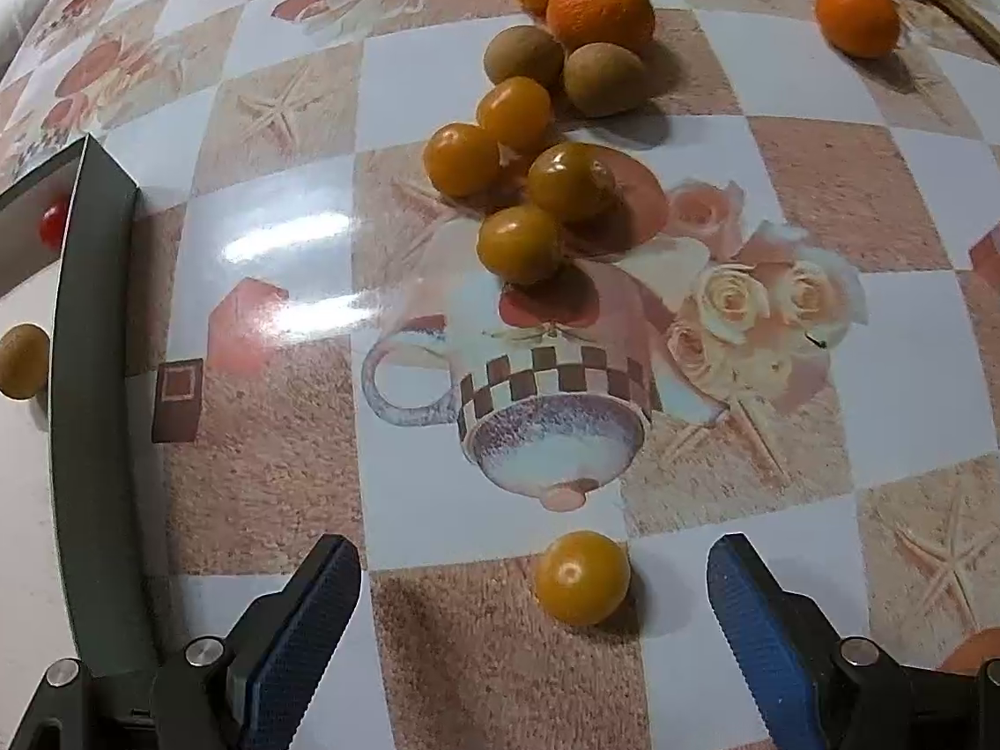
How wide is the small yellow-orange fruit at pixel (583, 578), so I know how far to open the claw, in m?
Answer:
Approximately 0.021 meters
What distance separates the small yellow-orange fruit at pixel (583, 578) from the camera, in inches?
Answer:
Approximately 4.4 inches
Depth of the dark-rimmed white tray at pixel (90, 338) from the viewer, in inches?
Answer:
Approximately 4.9 inches
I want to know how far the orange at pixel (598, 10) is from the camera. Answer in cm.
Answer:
Approximately 14.0 centimeters
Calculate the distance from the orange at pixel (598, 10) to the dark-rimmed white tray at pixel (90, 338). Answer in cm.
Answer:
Approximately 18.9 centimeters
